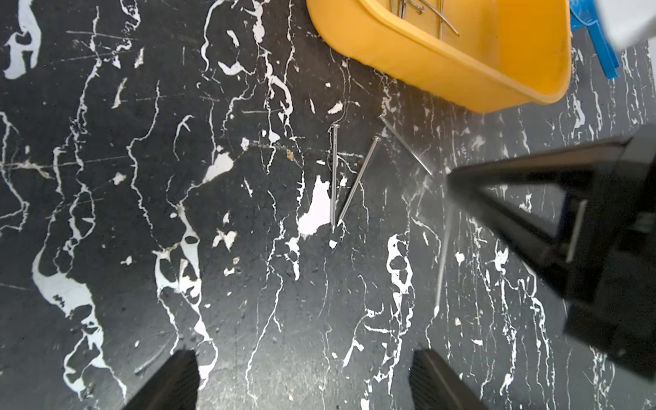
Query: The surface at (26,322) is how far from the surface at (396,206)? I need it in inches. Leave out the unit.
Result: 9.3
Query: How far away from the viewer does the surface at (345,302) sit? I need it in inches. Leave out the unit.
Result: 9.2
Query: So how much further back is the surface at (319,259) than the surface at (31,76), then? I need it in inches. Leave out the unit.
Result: 3.0
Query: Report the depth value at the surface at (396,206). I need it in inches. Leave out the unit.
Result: 10.3
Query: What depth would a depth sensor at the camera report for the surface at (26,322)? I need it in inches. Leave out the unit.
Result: 5.7
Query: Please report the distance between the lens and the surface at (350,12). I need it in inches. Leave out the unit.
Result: 7.6
